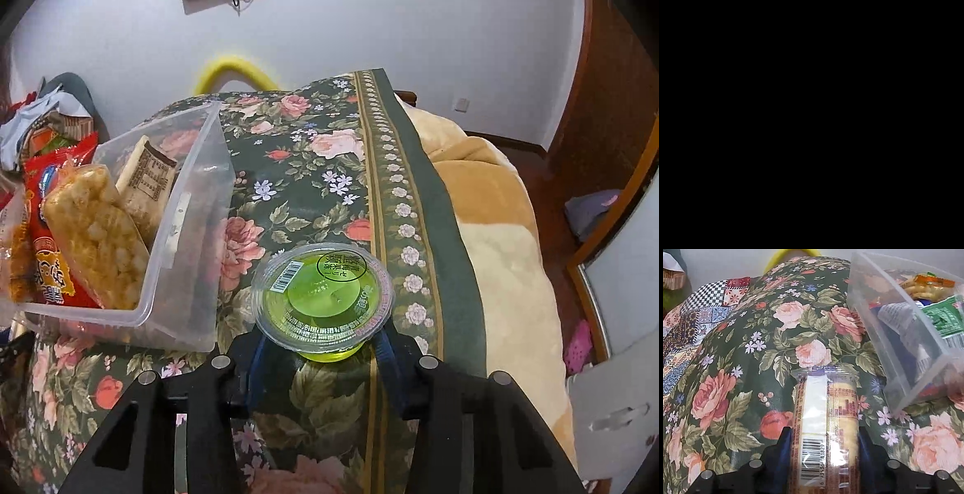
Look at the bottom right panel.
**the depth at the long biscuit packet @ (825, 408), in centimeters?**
10.5

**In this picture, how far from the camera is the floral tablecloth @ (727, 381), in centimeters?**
14.4

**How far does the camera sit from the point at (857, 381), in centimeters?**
14.6

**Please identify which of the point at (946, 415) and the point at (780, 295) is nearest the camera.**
point at (946, 415)

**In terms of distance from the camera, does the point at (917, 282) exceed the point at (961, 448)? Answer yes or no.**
yes

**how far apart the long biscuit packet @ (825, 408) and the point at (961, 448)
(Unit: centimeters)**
12.0

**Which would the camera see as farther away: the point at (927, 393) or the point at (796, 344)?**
point at (796, 344)

